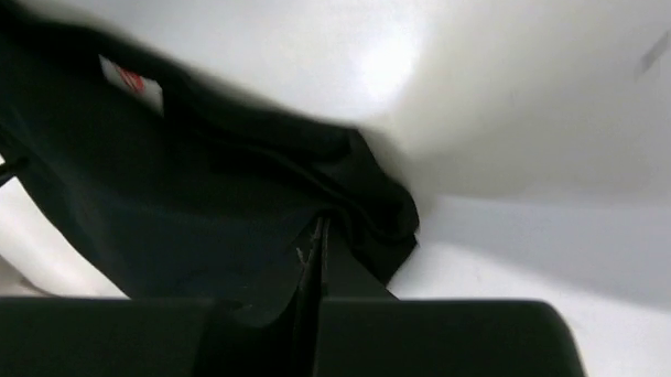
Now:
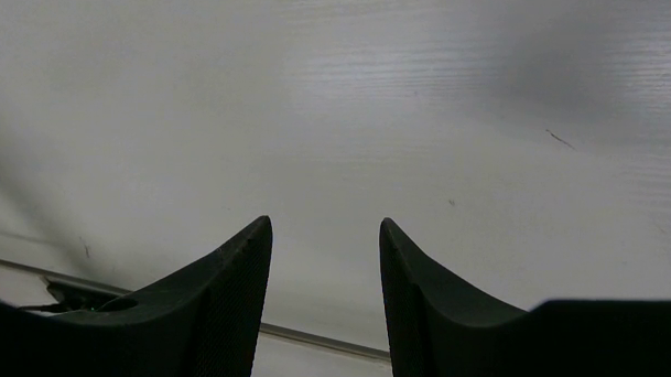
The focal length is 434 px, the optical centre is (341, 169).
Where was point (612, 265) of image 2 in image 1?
out of view
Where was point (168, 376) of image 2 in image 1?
on the gripper
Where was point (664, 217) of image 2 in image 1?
out of view
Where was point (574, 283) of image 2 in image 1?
out of view
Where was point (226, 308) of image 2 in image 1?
on the gripper
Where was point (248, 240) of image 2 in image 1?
on the gripper
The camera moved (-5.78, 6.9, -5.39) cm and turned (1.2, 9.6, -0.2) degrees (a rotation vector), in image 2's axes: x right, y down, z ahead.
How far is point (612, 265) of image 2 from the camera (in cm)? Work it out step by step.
Same point in image 1: out of view, so can't triangulate
Depth by eye ≈ 24.7 cm
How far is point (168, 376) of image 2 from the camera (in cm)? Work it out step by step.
Same point in image 1: it moves with the camera, so can't triangulate
Depth by eye ≈ 6.2 cm
